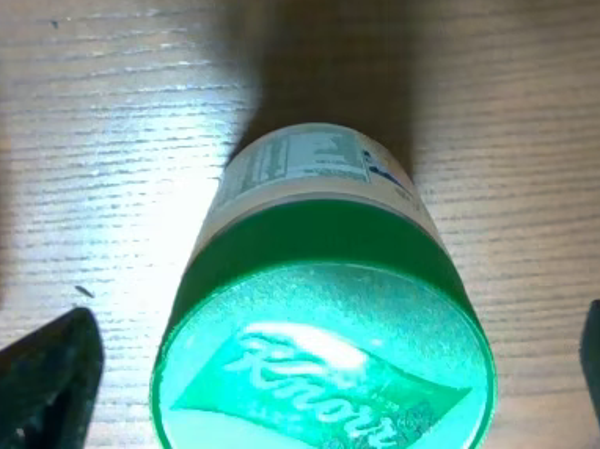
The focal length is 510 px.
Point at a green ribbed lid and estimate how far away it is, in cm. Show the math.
Pixel: (325, 352)
Opposite edges: (170, 324), (478, 324)
Size in pixels = 478 - 170 = 308 px
True size ~ 5.5 cm
Distance = focal length * true size / size in pixels = 510 * 5.5 / 308 = 9.1 cm
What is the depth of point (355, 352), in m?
0.091
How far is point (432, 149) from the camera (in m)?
0.169
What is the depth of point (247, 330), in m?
0.090
